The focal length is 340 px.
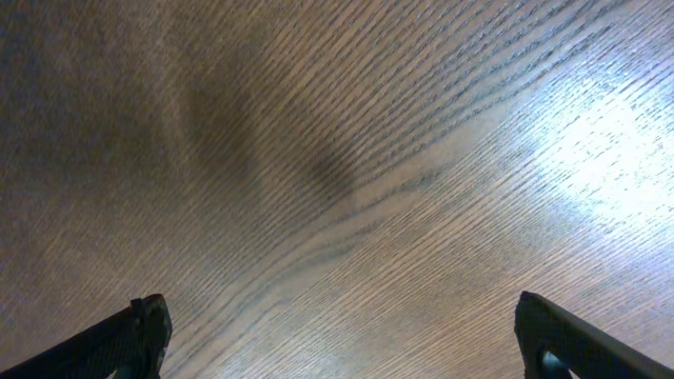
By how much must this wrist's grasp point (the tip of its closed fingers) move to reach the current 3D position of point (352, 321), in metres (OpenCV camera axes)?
(0.010, 0.036, 0.085)

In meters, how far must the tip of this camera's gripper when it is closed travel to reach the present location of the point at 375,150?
0.07

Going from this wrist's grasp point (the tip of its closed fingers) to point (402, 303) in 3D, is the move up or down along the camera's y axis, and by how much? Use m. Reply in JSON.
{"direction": "down", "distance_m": 0.024}

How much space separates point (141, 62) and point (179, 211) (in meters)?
0.07

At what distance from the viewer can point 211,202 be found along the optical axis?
0.15 m

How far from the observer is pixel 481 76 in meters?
0.13

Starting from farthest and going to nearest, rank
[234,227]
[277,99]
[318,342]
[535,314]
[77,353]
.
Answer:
[318,342], [234,227], [277,99], [535,314], [77,353]

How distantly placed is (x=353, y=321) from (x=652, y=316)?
5.91 inches

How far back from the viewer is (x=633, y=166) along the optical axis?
5.55 inches

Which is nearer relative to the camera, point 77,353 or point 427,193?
point 77,353

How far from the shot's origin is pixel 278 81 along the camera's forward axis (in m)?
0.13

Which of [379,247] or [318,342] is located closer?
[379,247]

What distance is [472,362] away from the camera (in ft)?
0.62

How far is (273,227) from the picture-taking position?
15.9 cm

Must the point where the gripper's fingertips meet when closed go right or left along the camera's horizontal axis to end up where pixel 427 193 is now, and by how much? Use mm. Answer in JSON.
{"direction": "right", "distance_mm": 41}

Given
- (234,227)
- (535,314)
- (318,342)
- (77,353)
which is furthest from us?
(318,342)

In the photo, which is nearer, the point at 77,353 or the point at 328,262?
the point at 77,353

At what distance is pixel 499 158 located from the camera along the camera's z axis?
0.14 meters

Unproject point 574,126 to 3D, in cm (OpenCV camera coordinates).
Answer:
(9.6, -2.5, 13.5)

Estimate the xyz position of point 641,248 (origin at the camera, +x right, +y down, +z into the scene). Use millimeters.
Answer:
(142, 28, 156)

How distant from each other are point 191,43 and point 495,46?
114 millimetres

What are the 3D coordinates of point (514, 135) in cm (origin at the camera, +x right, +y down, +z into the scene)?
(7.3, -2.1, 13.8)

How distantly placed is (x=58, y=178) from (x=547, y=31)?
21.1 cm

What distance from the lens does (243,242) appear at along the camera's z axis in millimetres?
163

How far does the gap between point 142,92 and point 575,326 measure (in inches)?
6.27

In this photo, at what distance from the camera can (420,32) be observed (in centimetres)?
12.4

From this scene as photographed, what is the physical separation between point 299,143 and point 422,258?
0.08 metres
